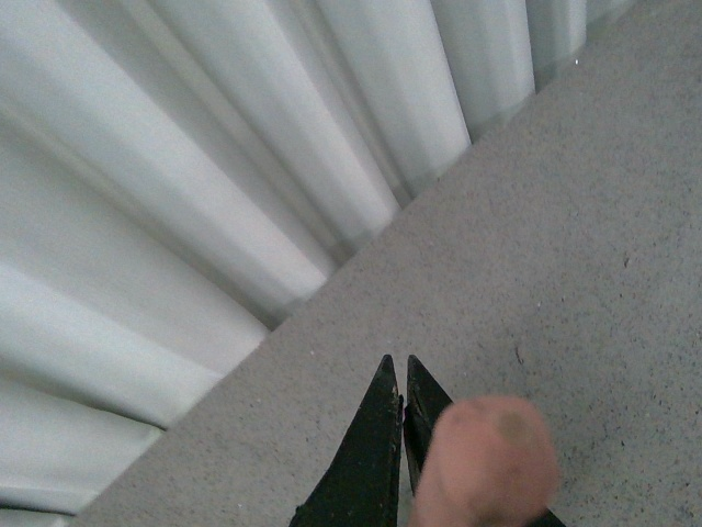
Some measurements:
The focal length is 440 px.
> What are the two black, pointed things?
They look like the tips of the gripper's jaws.
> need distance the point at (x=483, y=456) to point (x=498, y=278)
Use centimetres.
Roughly 38.6 centimetres.
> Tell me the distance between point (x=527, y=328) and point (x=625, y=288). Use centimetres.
I get 8.9 centimetres.
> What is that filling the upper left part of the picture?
It is a pale, whitish curtain hanging in soft folds.
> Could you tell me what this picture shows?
A gripper with dark pointed tips is over a speckled grey surface beside a pleated whitish curtain, with a blurry, rounded pinkish object close to the camera at the bottom.
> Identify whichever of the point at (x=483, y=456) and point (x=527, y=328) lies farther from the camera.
Point (x=527, y=328) is further.
